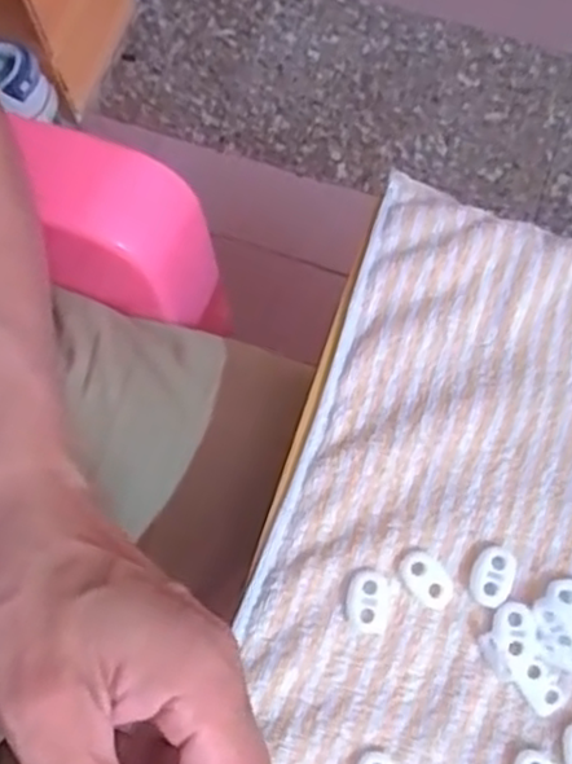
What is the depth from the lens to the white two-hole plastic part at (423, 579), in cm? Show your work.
Edges: (403, 556), (449, 602)
Actual size parallel to the image plane ≈ 2.5 cm
Size in pixels = √((449 - 403)² + (602 - 556)²) = 65 px
Focal length ≈ 850 px
Depth = focal length × actual size / size in pixels = 850 × 2.5 / 65 = 32.7 cm
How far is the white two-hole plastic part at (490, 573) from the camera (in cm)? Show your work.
Edges: (492, 546), (492, 608)
Actual size parallel to the image plane ≈ 2.4 cm
Size in pixels = 608 - 546 = 62 px
Depth = focal length × actual size / size in pixels = 850 × 2.4 / 62 = 32.9 cm
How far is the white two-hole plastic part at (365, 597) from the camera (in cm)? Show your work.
Edges: (368, 569), (368, 634)
Actual size parallel to the image plane ≈ 2.4 cm
Size in pixels = 634 - 569 = 65 px
Depth = focal length × actual size / size in pixels = 850 × 2.4 / 65 = 31.4 cm
